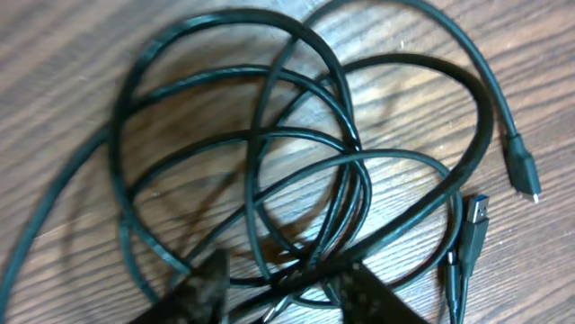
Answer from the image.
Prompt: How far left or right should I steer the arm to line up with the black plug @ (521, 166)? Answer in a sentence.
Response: The lateral offset of the black plug @ (521, 166) from the gripper fingertips is 124 millimeters right.

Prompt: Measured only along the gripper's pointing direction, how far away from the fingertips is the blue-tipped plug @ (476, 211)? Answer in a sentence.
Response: The forward offset of the blue-tipped plug @ (476, 211) from the gripper's fingertips along the gripper's axis is 59 millimeters.

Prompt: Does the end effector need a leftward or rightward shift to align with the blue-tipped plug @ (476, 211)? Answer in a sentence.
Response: In the photo, the blue-tipped plug @ (476, 211) is found to the right of the gripper.

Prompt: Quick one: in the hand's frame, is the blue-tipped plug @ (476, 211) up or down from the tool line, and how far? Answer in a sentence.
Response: The up/down move of the end effector in its own frame that lines it up with the blue-tipped plug @ (476, 211) is 21 millimeters down.

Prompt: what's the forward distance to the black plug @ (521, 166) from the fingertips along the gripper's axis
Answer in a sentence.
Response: The forward offset of the black plug @ (521, 166) from the gripper's fingertips along the gripper's axis is 66 millimeters.

